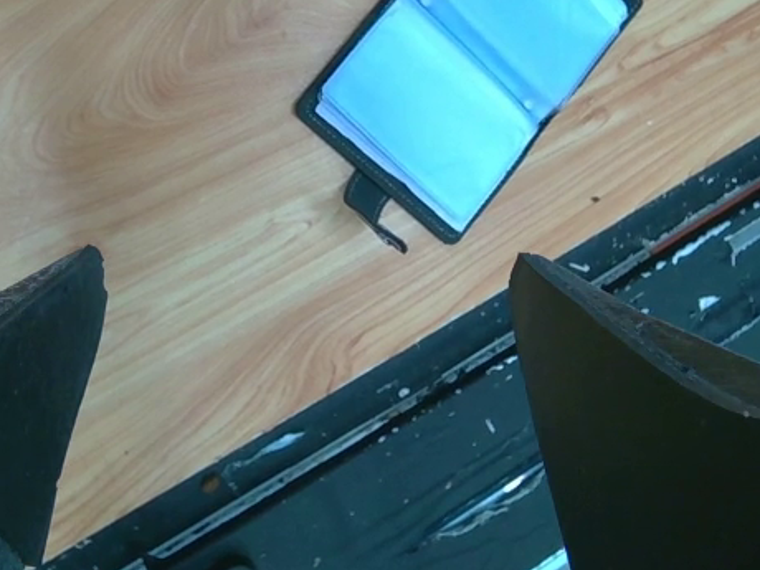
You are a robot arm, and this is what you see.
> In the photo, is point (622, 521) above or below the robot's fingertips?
In the photo, point (622, 521) is below the robot's fingertips.
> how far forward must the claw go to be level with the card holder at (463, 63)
The card holder at (463, 63): 7 in.
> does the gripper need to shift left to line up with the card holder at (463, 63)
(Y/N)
N
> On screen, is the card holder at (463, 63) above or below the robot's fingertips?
In the picture, the card holder at (463, 63) is above the robot's fingertips.
